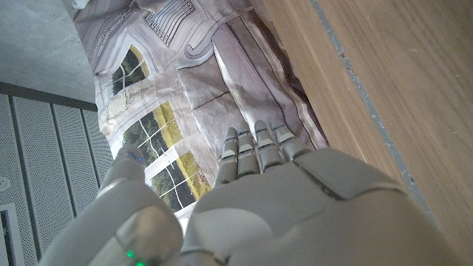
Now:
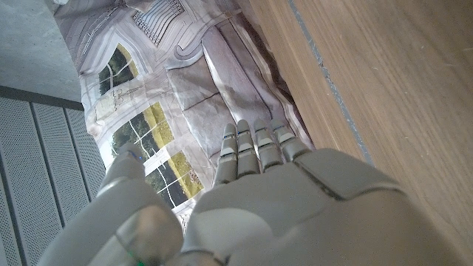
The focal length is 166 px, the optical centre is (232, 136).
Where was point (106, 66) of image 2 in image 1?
[120, 67]
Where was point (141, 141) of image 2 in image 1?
[150, 140]
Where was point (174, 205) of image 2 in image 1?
[182, 206]
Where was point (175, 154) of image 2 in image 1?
[183, 154]
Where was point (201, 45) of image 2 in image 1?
[211, 44]
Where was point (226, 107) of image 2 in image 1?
[236, 106]
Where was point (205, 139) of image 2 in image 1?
[214, 139]
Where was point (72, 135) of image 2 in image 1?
[88, 135]
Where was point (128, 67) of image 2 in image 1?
[140, 68]
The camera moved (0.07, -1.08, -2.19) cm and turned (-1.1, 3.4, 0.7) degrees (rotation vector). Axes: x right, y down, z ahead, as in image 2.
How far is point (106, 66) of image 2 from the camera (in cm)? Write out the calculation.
In image 1: (120, 67)
Lens distortion: small, but non-square pixels can throw off triangulation
Depth by eye ≈ 75.7 cm
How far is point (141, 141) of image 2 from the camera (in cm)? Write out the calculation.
In image 1: (150, 140)
Lens distortion: small
Without the rotation = (150, 140) rotated by (1.1, -3.4, -0.7) degrees = (137, 138)
Shift in x = 137 − 141 = -4 px, too small to triangulate
Depth by eye ≈ 60.1 cm
